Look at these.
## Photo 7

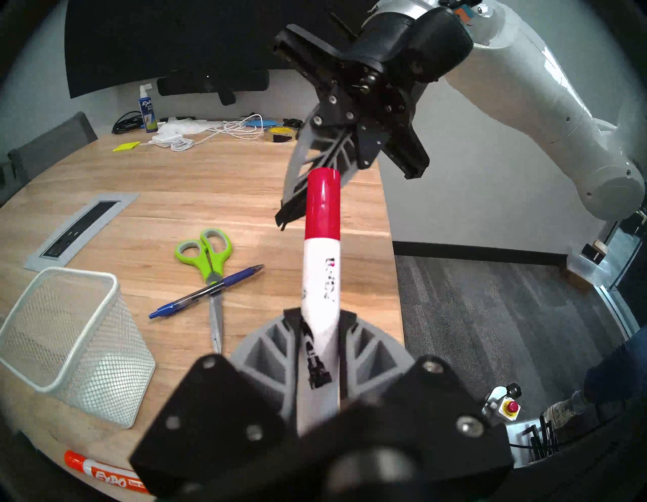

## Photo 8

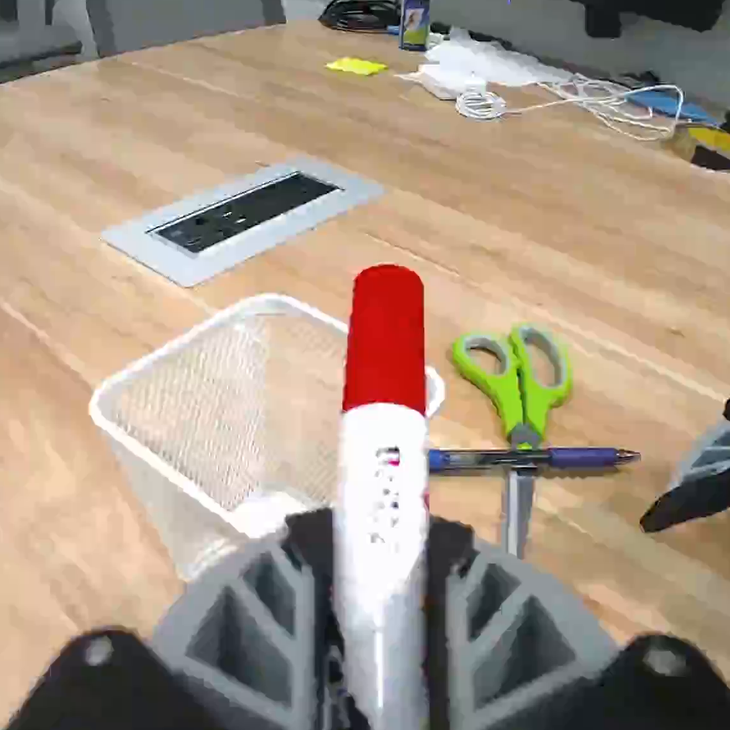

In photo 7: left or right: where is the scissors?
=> left
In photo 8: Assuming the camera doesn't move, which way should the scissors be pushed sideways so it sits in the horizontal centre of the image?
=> left
